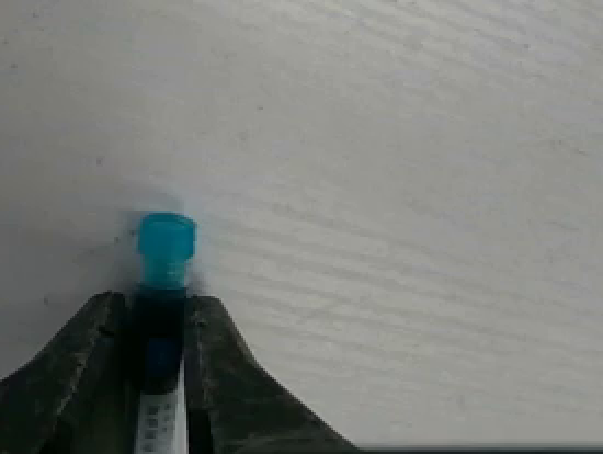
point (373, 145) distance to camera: 0.15 m
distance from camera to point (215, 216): 0.14 m
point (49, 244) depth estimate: 0.14 m
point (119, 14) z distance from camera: 0.13 m
